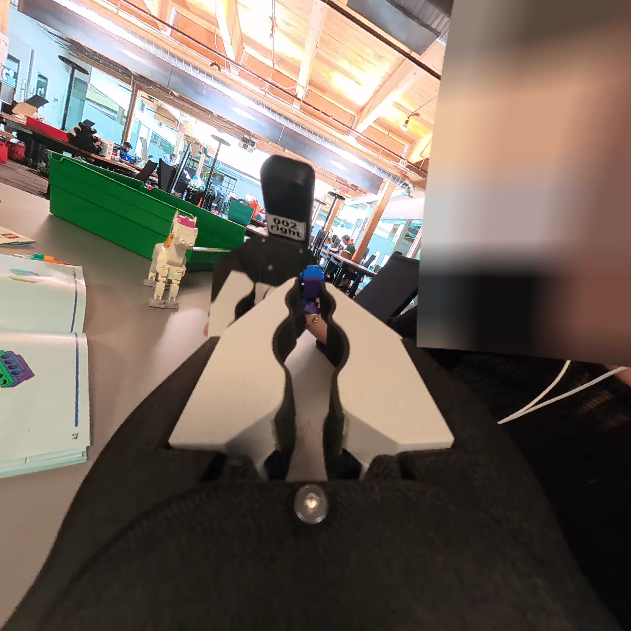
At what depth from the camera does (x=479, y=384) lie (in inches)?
10.62

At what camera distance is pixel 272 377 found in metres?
0.080

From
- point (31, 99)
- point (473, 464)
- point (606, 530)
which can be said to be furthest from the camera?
point (31, 99)

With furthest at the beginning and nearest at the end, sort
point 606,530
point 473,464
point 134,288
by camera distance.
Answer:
point 134,288 → point 606,530 → point 473,464

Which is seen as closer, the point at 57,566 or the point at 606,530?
the point at 57,566

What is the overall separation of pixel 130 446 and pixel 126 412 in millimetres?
150

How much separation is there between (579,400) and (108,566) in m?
0.281

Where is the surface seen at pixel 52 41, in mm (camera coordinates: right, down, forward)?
(-4532, -4720, 4770)

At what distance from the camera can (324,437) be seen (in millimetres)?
240

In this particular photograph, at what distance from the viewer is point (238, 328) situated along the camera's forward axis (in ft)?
0.325

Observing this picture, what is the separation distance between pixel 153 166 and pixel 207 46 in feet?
7.726

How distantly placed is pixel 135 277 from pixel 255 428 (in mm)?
413

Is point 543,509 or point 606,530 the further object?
point 606,530

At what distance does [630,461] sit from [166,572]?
25.2cm

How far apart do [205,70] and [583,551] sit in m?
6.454

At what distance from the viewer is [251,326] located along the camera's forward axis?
10.0cm

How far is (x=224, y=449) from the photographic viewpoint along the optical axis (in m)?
0.063

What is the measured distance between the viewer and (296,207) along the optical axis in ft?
0.799

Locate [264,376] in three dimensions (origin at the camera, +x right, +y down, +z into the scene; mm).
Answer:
(-15, 17, 81)

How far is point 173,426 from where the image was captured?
0.220 ft

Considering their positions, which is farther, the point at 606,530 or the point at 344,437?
the point at 606,530

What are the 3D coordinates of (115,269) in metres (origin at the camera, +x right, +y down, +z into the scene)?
(-0.278, -0.064, 0.387)

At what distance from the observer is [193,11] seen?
13.787 ft
